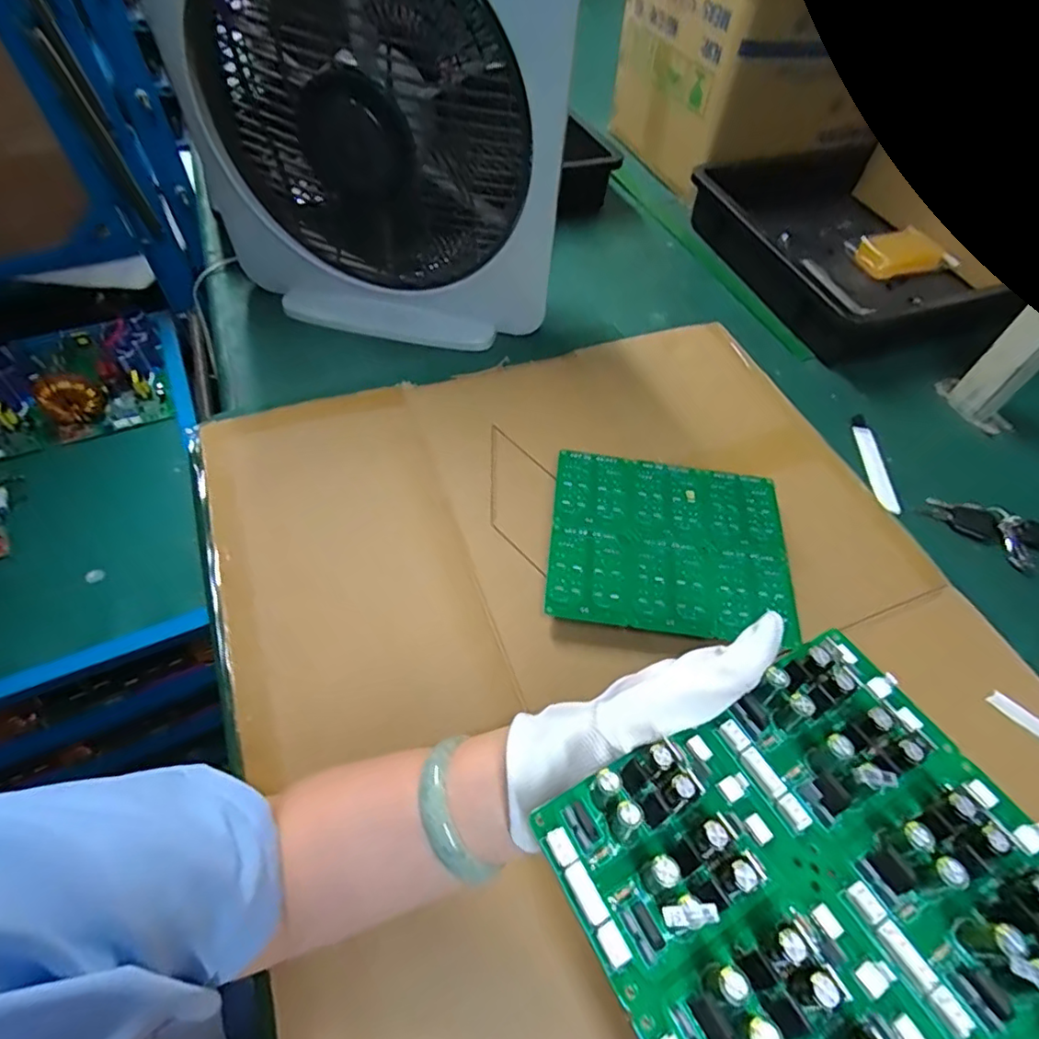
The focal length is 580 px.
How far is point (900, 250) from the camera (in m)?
0.834
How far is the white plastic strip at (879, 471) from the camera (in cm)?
63.3
